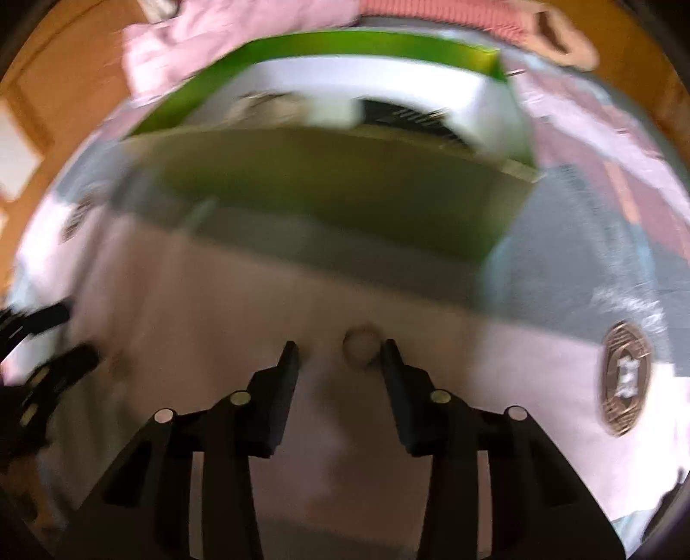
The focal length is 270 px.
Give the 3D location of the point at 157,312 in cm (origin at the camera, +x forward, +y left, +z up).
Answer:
(14.8, 12.4, -2.2)

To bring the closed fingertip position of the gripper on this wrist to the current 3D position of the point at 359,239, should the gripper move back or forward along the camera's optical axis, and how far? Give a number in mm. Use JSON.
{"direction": "forward", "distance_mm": 24}

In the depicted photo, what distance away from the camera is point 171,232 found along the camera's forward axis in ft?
0.577

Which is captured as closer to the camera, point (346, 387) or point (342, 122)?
point (346, 387)

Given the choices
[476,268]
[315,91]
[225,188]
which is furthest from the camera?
[315,91]

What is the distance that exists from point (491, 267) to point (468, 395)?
0.242 feet

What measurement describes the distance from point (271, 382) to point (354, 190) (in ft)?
0.302

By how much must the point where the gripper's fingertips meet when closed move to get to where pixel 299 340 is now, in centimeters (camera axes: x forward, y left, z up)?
(0.3, 2.2, 0.6)

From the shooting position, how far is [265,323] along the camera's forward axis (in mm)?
138

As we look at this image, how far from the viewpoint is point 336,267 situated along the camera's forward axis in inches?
5.82

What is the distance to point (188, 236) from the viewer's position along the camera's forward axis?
171 mm

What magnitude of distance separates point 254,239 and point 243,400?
0.112 m

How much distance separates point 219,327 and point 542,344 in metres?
0.185

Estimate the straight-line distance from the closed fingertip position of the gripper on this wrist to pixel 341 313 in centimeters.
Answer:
2.1

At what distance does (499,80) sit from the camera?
0.140 meters

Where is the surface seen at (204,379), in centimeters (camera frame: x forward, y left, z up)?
(12.7, 7.7, -5.5)

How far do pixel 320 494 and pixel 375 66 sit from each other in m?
0.350

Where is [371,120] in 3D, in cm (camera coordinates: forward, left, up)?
(16.7, -2.2, 11.6)

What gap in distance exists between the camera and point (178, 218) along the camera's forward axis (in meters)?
0.181

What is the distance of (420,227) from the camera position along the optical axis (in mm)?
130

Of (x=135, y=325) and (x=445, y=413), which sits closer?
(x=445, y=413)

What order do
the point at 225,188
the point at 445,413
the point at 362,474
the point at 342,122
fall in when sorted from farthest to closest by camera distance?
the point at 342,122
the point at 225,188
the point at 362,474
the point at 445,413

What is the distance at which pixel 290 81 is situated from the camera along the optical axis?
0.833 feet

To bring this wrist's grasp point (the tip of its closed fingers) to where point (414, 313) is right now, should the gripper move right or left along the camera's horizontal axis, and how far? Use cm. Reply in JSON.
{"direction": "right", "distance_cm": 3.6}

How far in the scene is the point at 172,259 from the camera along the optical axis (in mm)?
164

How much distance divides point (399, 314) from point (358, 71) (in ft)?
0.850

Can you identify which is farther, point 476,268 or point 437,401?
point 476,268
